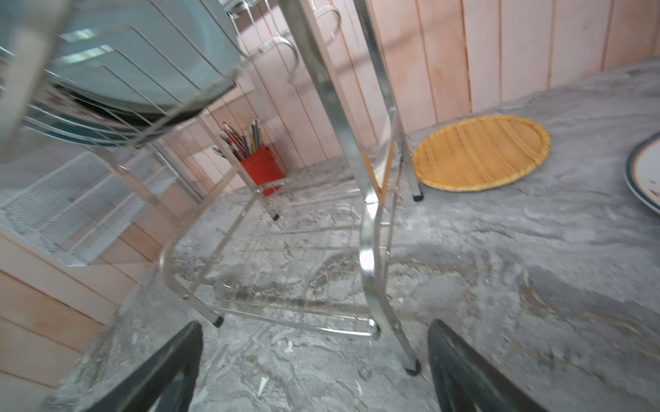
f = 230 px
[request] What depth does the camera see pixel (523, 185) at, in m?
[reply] 0.31 m
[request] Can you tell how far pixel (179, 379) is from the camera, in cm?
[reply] 7 cm
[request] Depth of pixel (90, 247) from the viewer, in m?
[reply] 0.54 m
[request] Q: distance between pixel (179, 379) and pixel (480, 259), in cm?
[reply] 31 cm
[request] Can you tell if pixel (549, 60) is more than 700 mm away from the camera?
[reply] No
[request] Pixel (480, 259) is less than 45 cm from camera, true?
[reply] Yes
